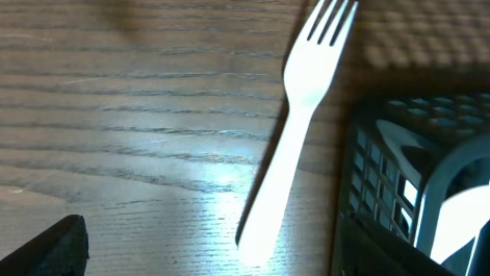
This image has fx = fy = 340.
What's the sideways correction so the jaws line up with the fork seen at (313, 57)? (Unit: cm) right by 4.6
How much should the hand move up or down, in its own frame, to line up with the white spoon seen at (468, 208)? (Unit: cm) down by 6.6
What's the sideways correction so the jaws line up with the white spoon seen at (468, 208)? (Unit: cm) right by 14.2
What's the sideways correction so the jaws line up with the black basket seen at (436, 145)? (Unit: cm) right by 8.2
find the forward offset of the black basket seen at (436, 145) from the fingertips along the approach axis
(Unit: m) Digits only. 0.040
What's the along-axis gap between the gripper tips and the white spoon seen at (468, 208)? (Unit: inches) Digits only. 3.1
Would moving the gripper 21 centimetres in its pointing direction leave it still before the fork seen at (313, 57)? nope
